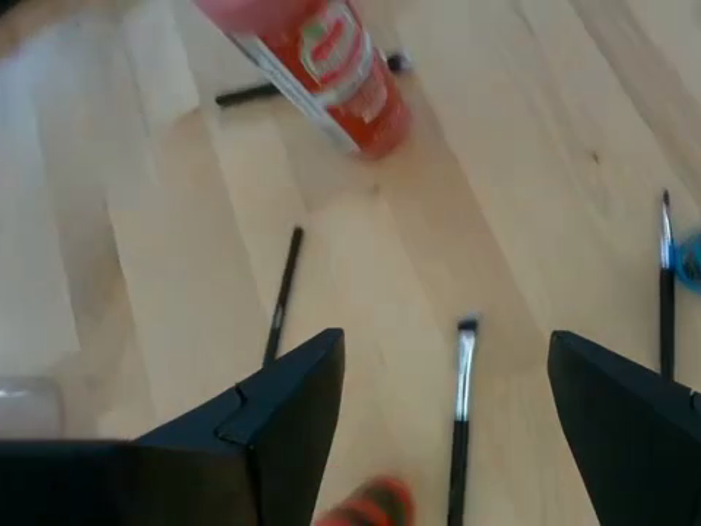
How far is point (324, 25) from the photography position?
0.182 m

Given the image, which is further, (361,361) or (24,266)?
(24,266)

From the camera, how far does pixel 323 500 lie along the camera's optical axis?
0.841 feet

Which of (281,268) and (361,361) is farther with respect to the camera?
(281,268)

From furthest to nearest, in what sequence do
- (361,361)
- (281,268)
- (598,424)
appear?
(281,268) > (361,361) > (598,424)

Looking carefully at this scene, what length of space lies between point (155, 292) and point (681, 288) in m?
0.307

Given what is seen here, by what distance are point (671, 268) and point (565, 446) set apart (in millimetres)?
99

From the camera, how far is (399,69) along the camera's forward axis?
0.937 feet

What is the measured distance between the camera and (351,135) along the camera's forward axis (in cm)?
24.8

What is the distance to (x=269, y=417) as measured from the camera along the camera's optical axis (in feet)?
0.216

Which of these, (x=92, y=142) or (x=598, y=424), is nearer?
(x=598, y=424)

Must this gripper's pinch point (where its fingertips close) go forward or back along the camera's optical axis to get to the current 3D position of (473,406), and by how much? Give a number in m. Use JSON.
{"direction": "forward", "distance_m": 0.127}

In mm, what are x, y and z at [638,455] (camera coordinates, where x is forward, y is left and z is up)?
(68, -44, -30)

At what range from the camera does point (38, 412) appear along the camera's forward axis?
13.56 inches

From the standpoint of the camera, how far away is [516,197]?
0.245 meters

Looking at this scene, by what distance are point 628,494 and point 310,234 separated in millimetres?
235

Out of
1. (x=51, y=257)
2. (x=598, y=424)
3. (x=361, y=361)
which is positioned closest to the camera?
(x=598, y=424)

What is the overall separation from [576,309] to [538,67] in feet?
0.443

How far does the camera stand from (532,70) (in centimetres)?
25.4

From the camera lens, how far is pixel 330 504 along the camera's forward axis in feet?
0.834

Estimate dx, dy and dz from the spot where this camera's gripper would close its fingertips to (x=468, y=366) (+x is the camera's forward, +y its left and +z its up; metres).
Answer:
(0.130, -0.038, -0.033)

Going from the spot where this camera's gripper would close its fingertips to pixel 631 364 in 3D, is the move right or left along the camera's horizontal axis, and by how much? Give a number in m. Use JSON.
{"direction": "right", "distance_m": 0.029}

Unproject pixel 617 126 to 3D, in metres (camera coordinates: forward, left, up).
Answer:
(0.232, -0.138, 0.071)

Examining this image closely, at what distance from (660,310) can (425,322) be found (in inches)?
4.54

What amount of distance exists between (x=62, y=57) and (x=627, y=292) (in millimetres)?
446

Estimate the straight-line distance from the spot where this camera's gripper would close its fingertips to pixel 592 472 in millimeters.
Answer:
39

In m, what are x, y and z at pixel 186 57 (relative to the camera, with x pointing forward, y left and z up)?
(0.353, 0.117, 0.147)
